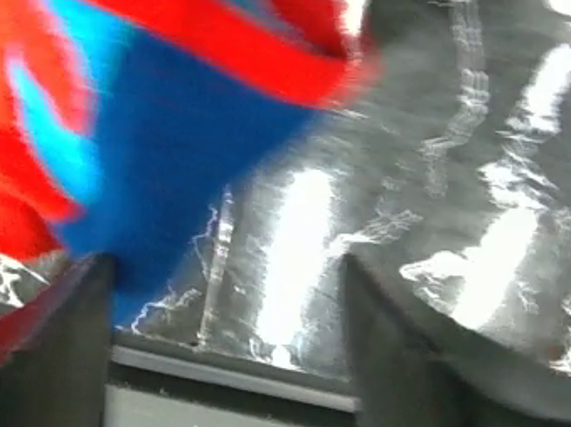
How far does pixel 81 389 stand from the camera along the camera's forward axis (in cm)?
11.6

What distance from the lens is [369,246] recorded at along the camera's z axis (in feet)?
0.738

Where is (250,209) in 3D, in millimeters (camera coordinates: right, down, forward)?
(-12, -2, 219)

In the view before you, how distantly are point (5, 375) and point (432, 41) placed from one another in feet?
0.438

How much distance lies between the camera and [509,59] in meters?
0.173

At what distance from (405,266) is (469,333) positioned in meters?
0.131

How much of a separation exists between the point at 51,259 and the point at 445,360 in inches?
7.69

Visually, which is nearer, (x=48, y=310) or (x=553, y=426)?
(x=553, y=426)

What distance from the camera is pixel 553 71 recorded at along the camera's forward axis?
6.85 inches

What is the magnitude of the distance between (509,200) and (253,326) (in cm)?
11.1

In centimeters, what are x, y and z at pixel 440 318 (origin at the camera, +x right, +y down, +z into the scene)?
(2.4, 1.6, 10.7)

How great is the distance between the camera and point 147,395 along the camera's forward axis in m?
0.309

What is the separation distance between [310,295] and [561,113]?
0.353ft

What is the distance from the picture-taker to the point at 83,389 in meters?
0.118

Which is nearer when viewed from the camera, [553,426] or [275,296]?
[553,426]

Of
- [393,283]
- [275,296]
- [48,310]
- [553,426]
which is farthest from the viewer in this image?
[275,296]

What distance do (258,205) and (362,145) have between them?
0.042 metres

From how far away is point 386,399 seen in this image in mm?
109

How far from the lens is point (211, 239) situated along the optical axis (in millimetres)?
232

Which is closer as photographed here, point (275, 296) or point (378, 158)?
point (378, 158)

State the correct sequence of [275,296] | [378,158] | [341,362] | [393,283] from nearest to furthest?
[393,283] < [378,158] < [275,296] < [341,362]

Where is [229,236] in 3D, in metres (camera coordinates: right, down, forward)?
(-0.020, 0.008, 0.229)

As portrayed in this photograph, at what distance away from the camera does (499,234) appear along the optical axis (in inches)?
8.46
